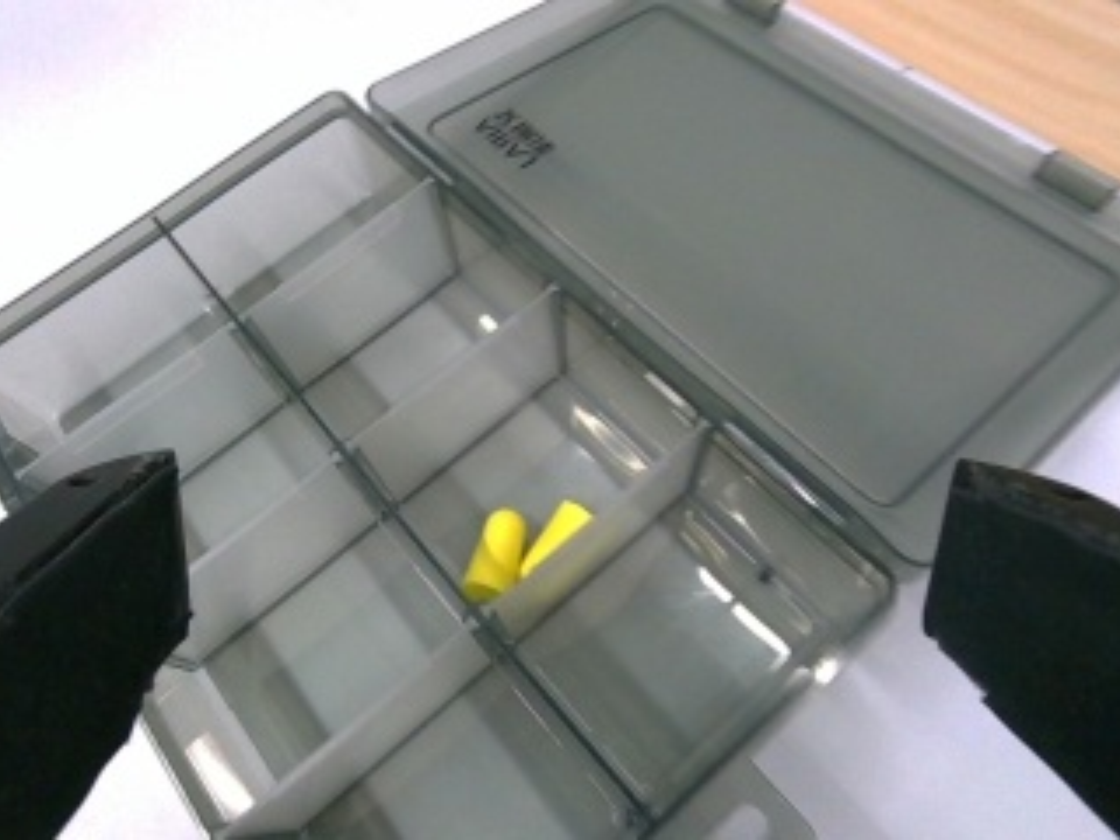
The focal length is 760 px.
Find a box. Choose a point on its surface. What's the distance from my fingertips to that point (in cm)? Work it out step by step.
Where the fingertips would meet: at (538, 464), depth ~ 11.2 cm
Box: at (677, 281), depth ~ 21.7 cm
Forward = object depth - fingertip depth = 21.7 - 11.2 = 10.5 cm
Right of the fingertips ~ 4.8 cm
Down from the fingertips ~ -4.6 cm
Straight-line distance = sqrt(forward**2 + right**2 + down**2) = sqrt(10.5**2 + 4.8**2 + (-4.6)**2) = 12.4 cm
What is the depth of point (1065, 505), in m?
0.073
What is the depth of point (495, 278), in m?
0.232
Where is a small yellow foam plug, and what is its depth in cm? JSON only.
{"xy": [491, 561], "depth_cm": 18.1}
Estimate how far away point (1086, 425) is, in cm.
19.1
